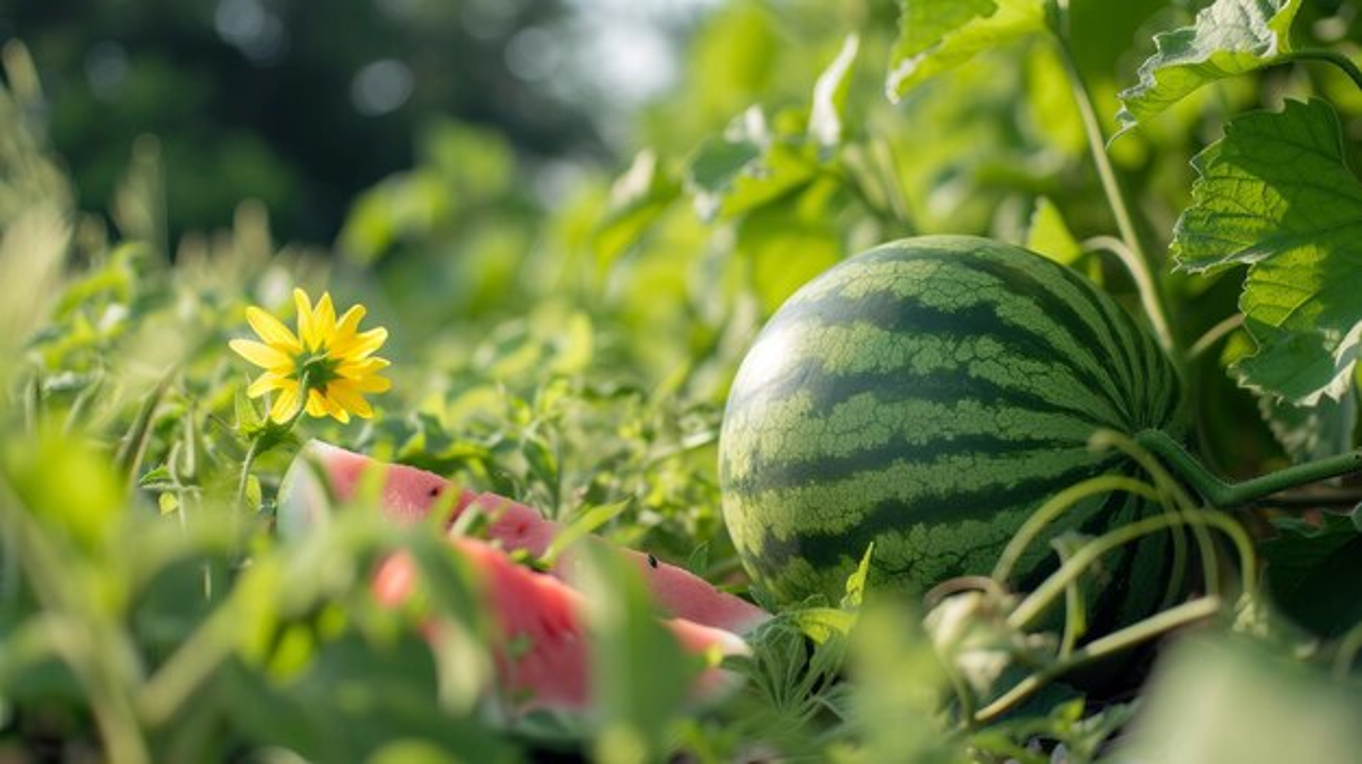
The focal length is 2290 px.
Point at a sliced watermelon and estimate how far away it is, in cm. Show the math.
Location: (501, 527)
Edge pixels: (292, 466), (766, 614)
Apparent size = √((766 − 292)² + (614 − 466)²) = 497 px
True size ≈ 24.7 cm
Distance from the camera = focal length × true size / apparent size = 2290 × 24.7 / 497 = 113.8 cm
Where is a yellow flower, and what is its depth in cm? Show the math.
Location: (314, 360)
Edge pixels: (231, 342), (390, 382)
Apparent size = √((390 − 231)² + (382 − 342)²) = 164 px
True size ≈ 8.0 cm
Distance from the camera = focal length × true size / apparent size = 2290 × 8.0 / 164 = 111.7 cm
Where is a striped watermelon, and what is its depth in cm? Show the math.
Location: (934, 419)
Edge pixels: (721, 471), (1169, 362)
Apparent size = √((1169 − 721)² + (471 − 362)²) = 461 px
True size ≈ 23.7 cm
Distance from the camera = focal length × true size / apparent size = 2290 × 23.7 / 461 = 117.7 cm
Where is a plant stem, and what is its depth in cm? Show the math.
Location: (1112, 190)
Edge pixels: (1056, 7), (1169, 351)
Apparent size = √((1169 − 1056)² + (351 − 7)²) = 362 px
True size ≈ 21.2 cm
Distance from the camera = focal length × true size / apparent size = 2290 × 21.2 / 362 = 134.1 cm
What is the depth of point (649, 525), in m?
1.329
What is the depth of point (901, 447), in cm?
115.8
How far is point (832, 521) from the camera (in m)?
1.171
